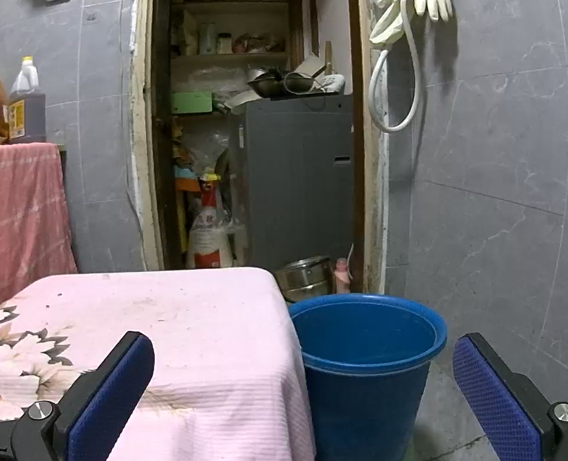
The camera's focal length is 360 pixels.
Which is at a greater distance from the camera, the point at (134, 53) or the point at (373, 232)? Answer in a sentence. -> From the camera's viewpoint, the farther of the point at (134, 53) and the point at (373, 232) is the point at (373, 232).
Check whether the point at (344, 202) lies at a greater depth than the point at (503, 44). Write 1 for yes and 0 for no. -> 1
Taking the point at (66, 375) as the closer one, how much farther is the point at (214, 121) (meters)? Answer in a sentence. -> Subtracting the depth of the point at (66, 375) from that of the point at (214, 121) gives 1.782 metres.
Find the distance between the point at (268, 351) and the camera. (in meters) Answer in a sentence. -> From where the picture was taken, the point at (268, 351) is about 0.350 metres away.
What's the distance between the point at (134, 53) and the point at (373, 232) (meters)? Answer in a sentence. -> Going straight from the point at (134, 53) to the point at (373, 232) covers 0.920 metres.
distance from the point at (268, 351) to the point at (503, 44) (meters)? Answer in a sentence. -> A straight line from the point at (268, 351) to the point at (503, 44) would be 0.785 metres long.
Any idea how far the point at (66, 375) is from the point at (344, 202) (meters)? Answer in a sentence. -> Measured point to point, the point at (66, 375) and the point at (344, 202) are 1.324 metres apart.
